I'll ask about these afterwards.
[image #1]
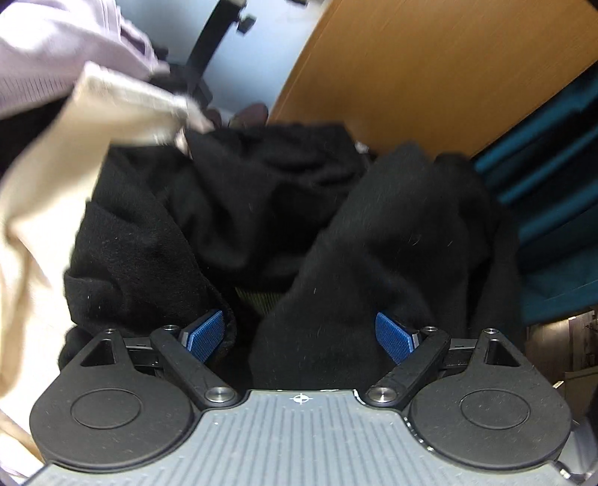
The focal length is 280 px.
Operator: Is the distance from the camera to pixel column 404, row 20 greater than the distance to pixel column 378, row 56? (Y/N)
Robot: N.
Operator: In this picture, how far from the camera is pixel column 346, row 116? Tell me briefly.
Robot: About 345 millimeters from the camera.
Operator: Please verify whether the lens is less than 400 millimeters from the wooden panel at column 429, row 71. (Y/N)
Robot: Y.
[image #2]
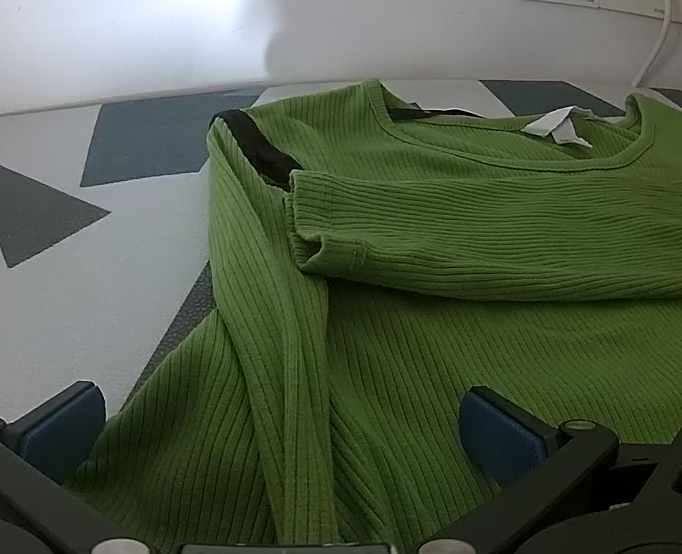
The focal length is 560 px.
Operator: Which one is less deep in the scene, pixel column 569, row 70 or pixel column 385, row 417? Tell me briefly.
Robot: Pixel column 385, row 417 sits closer.
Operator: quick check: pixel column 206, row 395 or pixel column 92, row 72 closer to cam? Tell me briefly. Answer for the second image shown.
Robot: Pixel column 206, row 395 is closest.
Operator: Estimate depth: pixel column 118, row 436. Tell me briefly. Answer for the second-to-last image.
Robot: Close to 39 millimeters.
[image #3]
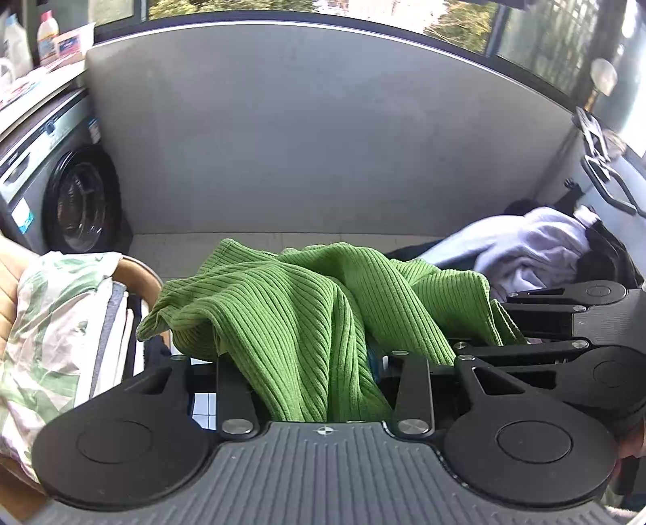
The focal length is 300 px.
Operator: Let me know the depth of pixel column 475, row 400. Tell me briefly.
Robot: Its depth is about 65 millimeters.
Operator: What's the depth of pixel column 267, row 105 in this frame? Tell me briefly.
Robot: 852 millimeters, roughly.
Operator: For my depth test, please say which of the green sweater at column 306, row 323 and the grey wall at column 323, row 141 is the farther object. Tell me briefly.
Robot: the grey wall
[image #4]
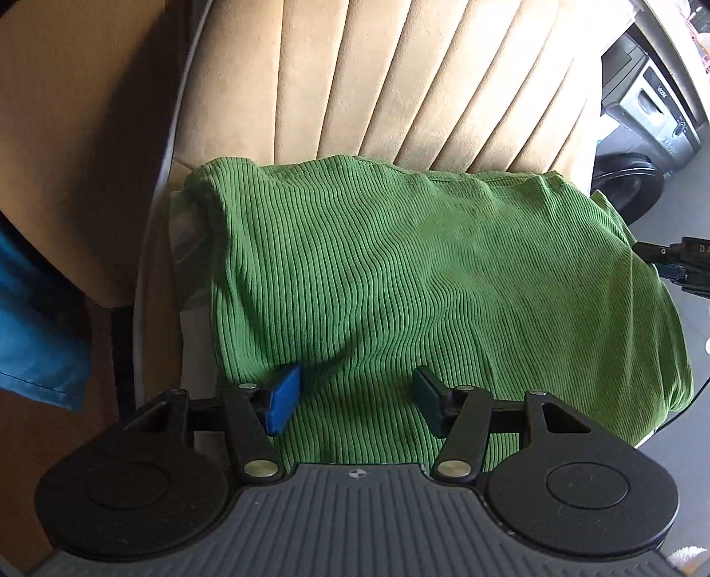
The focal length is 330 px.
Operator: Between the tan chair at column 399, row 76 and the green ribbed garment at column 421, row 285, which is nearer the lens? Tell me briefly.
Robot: The green ribbed garment is closer.
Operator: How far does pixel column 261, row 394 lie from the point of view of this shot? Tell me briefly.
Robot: I'd say 102 millimeters.
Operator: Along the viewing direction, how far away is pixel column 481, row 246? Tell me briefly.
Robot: Somewhere near 211 millimeters.
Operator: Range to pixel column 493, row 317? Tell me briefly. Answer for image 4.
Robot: Roughly 186 millimeters from the viewpoint.
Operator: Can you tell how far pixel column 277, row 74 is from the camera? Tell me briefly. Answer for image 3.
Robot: 773 millimeters, roughly.
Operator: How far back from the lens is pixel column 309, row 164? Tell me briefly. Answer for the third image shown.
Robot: I'd say 1048 millimeters.
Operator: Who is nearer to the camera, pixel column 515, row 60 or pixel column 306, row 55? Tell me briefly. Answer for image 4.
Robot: Pixel column 306, row 55 sits closer.
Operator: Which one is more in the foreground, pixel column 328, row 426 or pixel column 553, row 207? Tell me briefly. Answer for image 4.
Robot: It looks like pixel column 328, row 426 is nearer.
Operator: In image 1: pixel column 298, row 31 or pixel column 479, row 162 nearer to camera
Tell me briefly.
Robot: Pixel column 479, row 162 is nearer.
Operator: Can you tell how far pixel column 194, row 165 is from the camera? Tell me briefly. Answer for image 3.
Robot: It's roughly 1003 millimeters from the lens.
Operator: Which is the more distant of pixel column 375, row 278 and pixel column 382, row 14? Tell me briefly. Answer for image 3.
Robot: Pixel column 382, row 14.
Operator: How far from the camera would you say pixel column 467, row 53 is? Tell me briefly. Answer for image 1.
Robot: About 217 millimeters from the camera.
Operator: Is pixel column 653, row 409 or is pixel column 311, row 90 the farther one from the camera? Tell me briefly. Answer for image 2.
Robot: That would be pixel column 311, row 90.
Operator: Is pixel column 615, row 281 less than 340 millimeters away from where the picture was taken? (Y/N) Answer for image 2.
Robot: Y.
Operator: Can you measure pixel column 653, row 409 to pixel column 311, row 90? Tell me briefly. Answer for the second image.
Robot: Estimated: 289 millimeters.
